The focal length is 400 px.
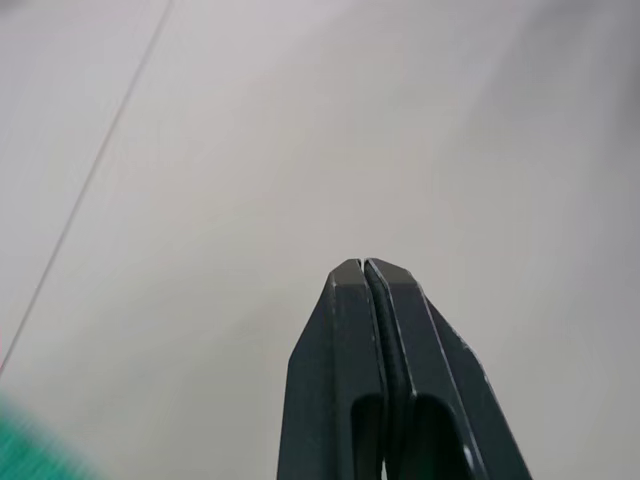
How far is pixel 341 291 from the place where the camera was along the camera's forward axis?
0.073 m

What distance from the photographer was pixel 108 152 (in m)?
0.287

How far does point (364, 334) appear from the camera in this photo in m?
0.065

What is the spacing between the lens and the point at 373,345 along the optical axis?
2.49 inches

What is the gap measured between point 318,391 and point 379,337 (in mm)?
14

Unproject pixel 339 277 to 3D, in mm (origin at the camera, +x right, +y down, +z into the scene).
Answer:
(4, 7, 78)

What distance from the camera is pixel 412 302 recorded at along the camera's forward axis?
2.73 inches

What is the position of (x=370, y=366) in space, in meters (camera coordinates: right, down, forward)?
(0.008, 0.019, 0.060)

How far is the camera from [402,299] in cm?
7.0

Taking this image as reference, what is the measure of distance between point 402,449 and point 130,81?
14.75 inches

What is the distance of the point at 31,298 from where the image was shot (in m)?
0.222

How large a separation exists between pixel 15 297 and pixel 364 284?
0.785 feet

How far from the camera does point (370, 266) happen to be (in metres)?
0.085

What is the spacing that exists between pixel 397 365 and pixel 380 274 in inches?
0.84

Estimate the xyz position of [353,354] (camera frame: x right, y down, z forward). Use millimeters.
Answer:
(5, 18, 62)

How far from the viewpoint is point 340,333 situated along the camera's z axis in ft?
0.212
